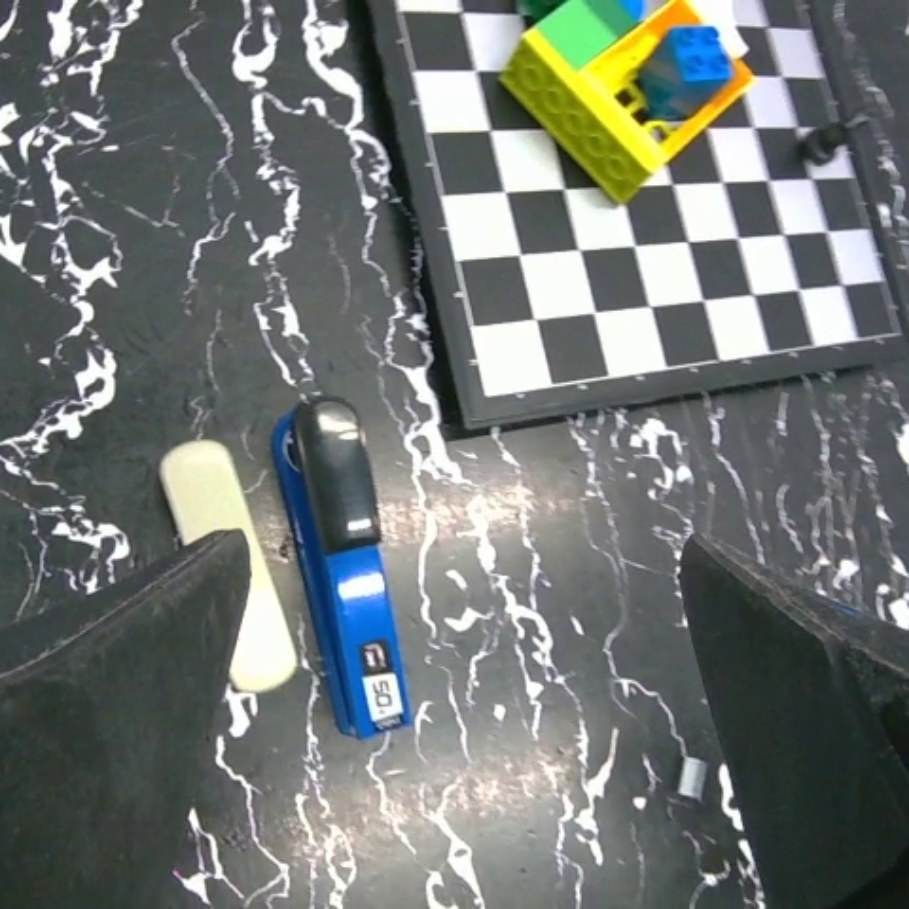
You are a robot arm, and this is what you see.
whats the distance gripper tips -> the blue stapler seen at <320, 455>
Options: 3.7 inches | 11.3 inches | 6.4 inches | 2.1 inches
6.4 inches
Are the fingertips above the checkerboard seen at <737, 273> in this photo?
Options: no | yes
no
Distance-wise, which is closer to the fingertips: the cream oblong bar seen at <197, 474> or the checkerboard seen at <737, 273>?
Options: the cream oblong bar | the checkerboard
the cream oblong bar
